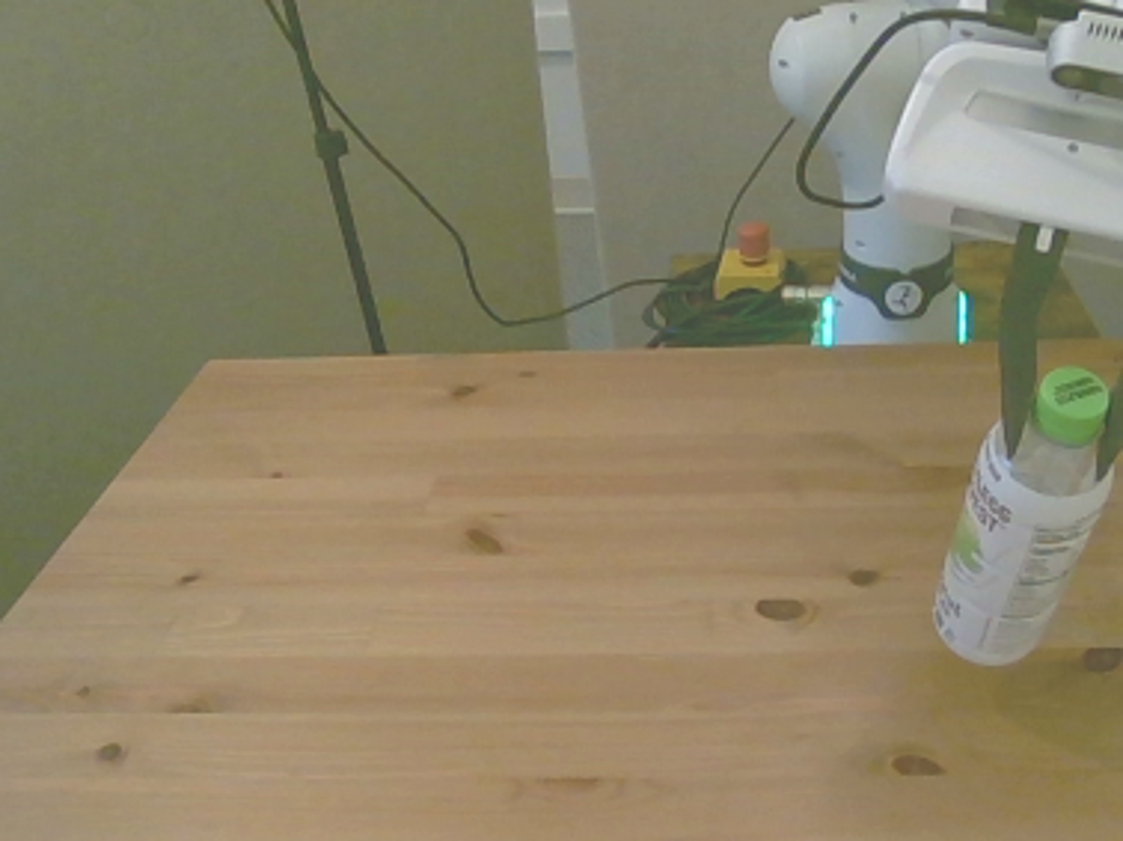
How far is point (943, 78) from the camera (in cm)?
51.6
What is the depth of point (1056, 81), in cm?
51.1
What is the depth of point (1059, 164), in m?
0.506
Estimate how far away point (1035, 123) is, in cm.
51.4
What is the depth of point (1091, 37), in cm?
50.1
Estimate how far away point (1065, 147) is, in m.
0.508
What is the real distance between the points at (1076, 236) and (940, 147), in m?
0.076
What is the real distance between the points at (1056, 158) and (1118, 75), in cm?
4.3
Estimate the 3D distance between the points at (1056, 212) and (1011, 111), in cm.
5.2
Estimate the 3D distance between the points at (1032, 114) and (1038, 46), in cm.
2.9
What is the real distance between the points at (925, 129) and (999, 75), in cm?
4.1
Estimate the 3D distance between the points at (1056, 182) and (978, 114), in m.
0.047
